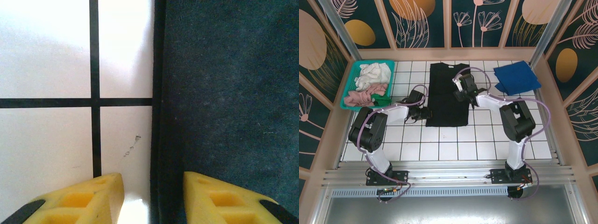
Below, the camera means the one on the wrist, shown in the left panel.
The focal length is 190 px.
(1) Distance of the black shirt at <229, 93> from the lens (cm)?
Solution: 10.2 centimeters.
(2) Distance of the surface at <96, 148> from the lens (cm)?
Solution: 8.7 centimeters.
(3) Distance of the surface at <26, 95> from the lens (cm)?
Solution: 7.5 centimeters.
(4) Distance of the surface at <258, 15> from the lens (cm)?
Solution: 10.3 centimeters.
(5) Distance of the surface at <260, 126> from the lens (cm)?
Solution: 11.1 centimeters.
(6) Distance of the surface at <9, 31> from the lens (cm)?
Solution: 7.1 centimeters.
